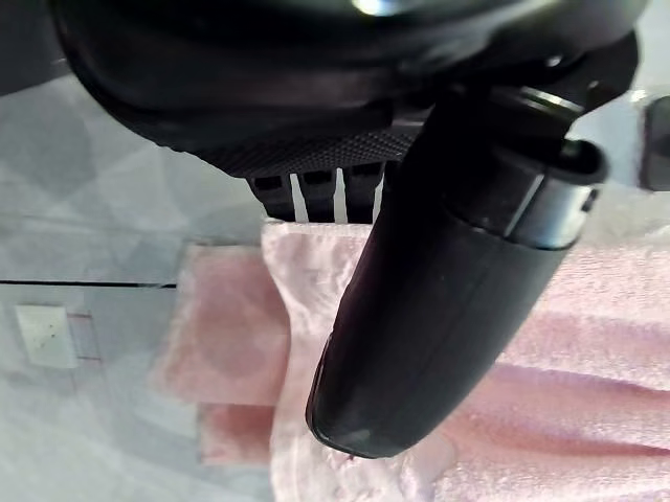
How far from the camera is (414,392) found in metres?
0.07

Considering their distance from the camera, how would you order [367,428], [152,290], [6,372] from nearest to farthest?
[367,428]
[152,290]
[6,372]

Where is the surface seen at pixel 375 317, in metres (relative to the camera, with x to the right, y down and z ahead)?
(0.005, 0.011, 0.063)

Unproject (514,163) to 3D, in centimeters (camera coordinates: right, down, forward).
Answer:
(2.2, -1.3, 4.2)

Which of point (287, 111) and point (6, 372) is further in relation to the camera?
point (6, 372)

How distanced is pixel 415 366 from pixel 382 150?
48 millimetres

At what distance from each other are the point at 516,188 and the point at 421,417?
5.5cm

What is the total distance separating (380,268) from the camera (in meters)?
0.06

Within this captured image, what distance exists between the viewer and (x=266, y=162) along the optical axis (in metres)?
0.08

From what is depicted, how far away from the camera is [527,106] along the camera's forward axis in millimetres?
44

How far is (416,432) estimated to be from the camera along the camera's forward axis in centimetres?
7.7

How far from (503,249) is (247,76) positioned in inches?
1.87

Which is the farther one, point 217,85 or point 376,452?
point 376,452

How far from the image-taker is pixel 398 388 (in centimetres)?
6.6

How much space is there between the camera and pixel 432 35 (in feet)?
0.13

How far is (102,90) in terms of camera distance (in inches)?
2.16

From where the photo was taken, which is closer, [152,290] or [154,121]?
[154,121]

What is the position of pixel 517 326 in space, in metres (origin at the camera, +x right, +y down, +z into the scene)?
(0.032, 0.012, 0.061)

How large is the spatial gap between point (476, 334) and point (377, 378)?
2.2 cm

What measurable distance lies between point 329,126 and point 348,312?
39 mm

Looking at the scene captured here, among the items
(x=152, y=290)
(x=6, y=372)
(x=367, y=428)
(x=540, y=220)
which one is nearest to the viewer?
(x=540, y=220)

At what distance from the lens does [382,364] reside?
0.211 feet

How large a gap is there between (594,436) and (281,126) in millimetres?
206
